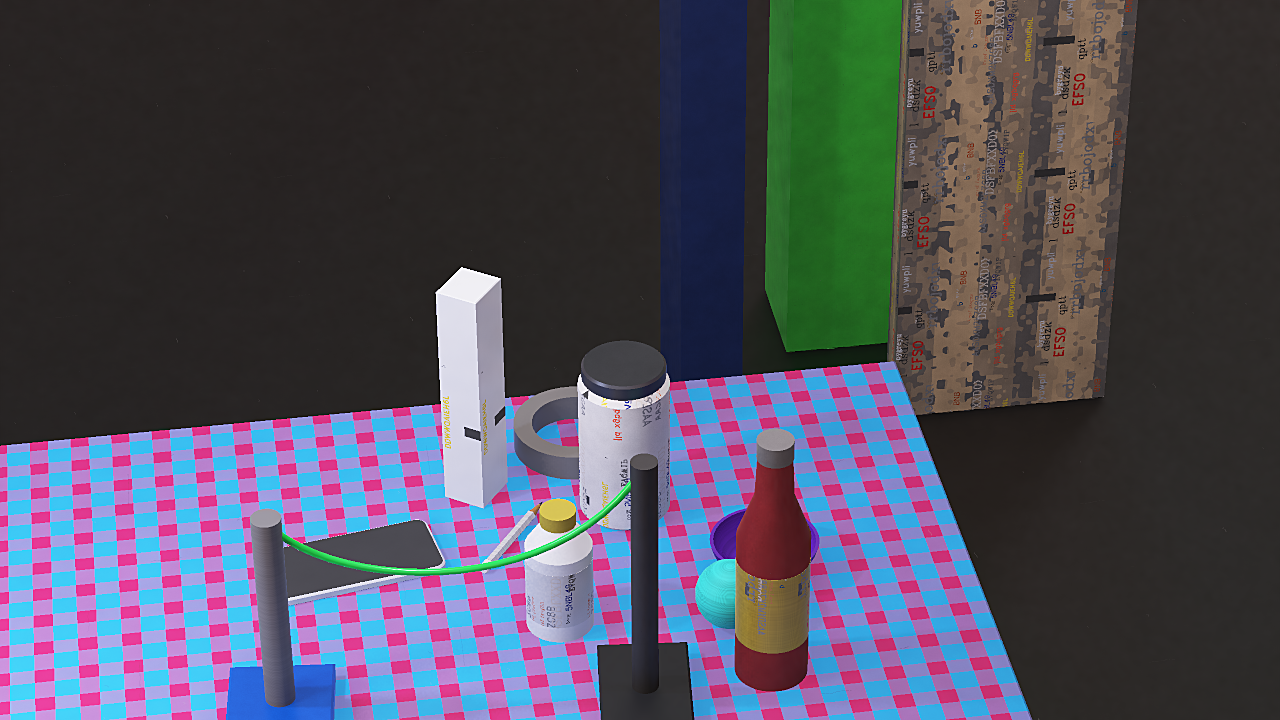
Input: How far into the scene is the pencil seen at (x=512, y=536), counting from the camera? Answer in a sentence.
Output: The pencil seen at (x=512, y=536) appears at a camera distance of 9.8 feet.
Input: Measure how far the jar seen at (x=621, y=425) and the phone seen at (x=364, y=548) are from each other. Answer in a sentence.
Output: Going straight from the jar seen at (x=621, y=425) to the phone seen at (x=364, y=548) covers 0.8 feet.
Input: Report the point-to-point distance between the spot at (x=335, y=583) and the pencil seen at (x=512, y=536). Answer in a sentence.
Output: The estimated distance from the pencil seen at (x=512, y=536) to the spot at (x=335, y=583) is 0.5 feet.
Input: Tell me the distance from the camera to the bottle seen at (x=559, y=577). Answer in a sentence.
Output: The image puts the bottle seen at (x=559, y=577) at a depth of 9.3 feet.
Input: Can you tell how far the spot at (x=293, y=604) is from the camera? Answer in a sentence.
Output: Relative to the camera, the spot at (x=293, y=604) sits at a depth of 9.6 feet.
